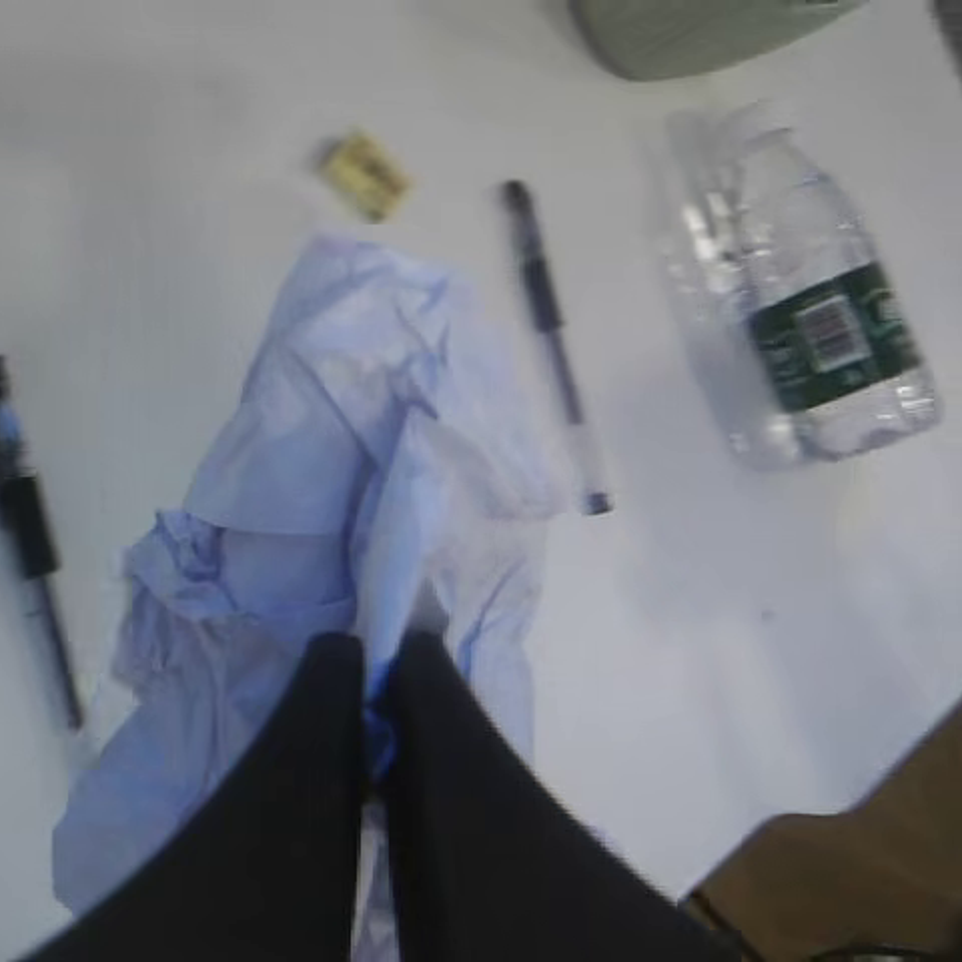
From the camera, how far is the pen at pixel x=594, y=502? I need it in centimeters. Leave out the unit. 42.2
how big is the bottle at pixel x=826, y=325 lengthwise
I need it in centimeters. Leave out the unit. 17.2
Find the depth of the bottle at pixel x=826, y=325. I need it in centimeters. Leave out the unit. 45.8
